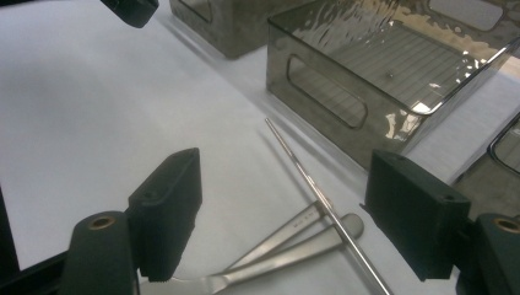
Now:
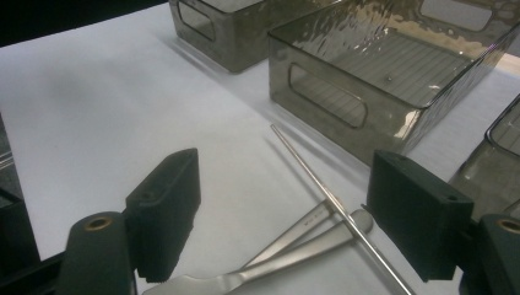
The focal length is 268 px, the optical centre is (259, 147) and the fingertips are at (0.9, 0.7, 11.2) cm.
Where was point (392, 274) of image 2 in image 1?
[378, 281]
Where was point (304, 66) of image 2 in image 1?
[304, 59]
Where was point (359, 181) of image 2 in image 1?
[353, 182]
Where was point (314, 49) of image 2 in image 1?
[316, 39]
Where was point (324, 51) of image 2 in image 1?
[326, 41]
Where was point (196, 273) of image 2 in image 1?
[181, 274]
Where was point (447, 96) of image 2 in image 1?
[450, 101]
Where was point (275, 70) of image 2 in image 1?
[273, 59]
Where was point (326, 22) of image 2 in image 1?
[331, 11]
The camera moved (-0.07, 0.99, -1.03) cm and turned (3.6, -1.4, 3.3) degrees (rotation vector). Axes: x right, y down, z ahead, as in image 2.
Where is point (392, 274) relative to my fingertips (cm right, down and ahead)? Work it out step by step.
Match in image 1: (378, 281)
Lens distortion: small
Without the rotation = (378, 281) rotated by (-3.6, 1.4, -3.3) degrees = (399, 297)
Disparity in y = 297 - 274 = 23 px
Pixels from centre = 297 - 147 = 150 px
Depth = (focal length * move down - pixels from centre * move ahead) / disparity = (268 * 0.99 - 150 * (-1.03)) / 23 = (265.32 - (-154.5)) / 23 = 419.82 / 23 = 18.3 cm
Right of the camera ≈ 9.3 cm
Down from the camera ≈ 8.7 cm
Offset = (right, down, depth) - fingertips = (9.3, 8.7, 18.3) - (0.9, 0.7, 11.2) = (8.4, 8.0, 7.1) cm
Between the fingers? no
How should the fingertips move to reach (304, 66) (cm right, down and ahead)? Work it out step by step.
Match in image 1: (304, 59)
Lens distortion: small
Without the rotation = (304, 59) rotated by (-3.6, 1.4, -3.3) degrees = (305, 74)
Disparity in y = 74 - 66 = 8 px, too small to triangulate
Estimated depth ≈ 23.0 cm
Right of the camera = (x - centre x) * depth / focal length = (304 - 259) * 23.0 / 268 = 3.9 cm
Down from the camera = (y - centre y) * depth / focal length = (66 - 147) * 23.0 / 268 = -7.0 cm
Offset = (right, down, depth) - fingertips = (3.9, -7.0, 23.0) - (0.9, 0.7, 11.2) = (3.0, -7.7, 11.8) cm
Between the fingers? no
